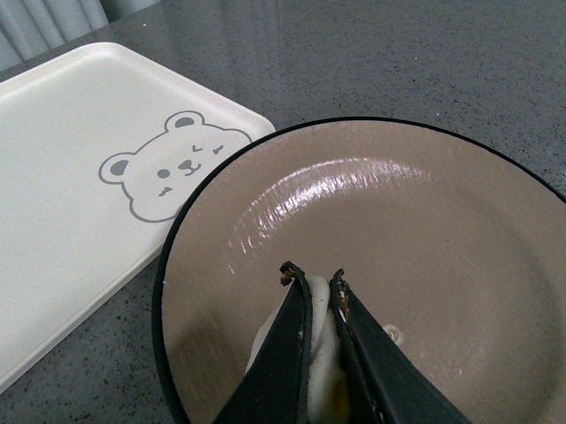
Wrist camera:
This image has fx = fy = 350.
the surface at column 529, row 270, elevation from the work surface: 2.4 centimetres
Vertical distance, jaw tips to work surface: 9.3 centimetres
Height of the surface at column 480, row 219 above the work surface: 2.4 centimetres
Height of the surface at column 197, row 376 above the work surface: 4.1 centimetres
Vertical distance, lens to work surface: 18.7 centimetres
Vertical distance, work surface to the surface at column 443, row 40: 0.0 centimetres
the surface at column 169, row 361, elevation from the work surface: 4.8 centimetres
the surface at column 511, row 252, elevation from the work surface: 2.4 centimetres
